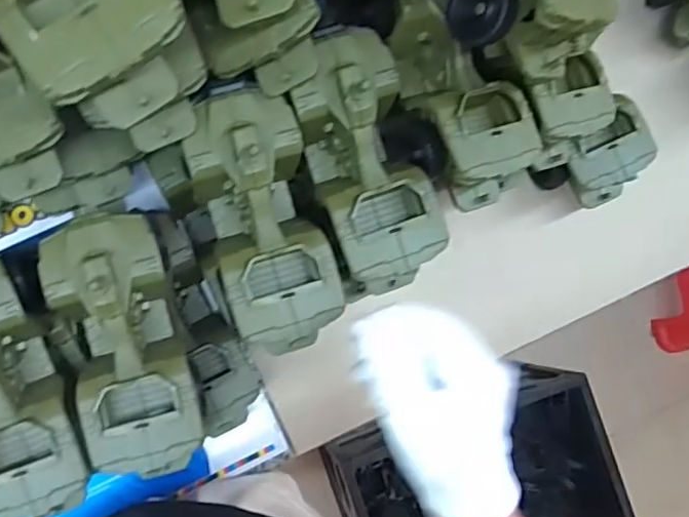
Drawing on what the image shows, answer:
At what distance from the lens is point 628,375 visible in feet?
4.643

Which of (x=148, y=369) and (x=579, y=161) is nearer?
(x=148, y=369)

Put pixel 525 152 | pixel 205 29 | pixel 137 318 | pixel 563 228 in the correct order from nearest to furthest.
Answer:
pixel 205 29, pixel 137 318, pixel 525 152, pixel 563 228

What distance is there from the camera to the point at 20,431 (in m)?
0.377

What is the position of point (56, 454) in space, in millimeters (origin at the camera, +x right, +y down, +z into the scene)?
(-189, 129, 359)

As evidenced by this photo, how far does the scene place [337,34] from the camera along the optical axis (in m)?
0.419

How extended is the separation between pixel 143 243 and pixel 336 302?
138 millimetres

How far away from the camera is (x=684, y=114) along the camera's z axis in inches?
25.53

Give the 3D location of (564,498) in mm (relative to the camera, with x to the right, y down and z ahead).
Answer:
(384, 429, 1085)

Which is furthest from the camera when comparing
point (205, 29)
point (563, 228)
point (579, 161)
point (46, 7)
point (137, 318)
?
point (563, 228)

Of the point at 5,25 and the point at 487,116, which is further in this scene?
the point at 487,116

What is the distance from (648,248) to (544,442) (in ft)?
1.758

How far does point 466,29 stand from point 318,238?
0.168 metres

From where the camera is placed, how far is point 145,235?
386 millimetres

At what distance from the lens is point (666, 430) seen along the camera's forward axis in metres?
1.436

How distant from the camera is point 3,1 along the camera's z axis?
0.829ft

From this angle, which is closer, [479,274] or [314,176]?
[314,176]

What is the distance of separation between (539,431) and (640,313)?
449mm

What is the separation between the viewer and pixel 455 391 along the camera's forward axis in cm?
33.2

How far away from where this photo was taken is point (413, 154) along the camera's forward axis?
45.9 centimetres

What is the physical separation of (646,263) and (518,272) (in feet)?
0.472

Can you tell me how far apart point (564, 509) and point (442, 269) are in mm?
578

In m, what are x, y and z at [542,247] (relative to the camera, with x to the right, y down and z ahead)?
(0.229, -0.011, 0.735)
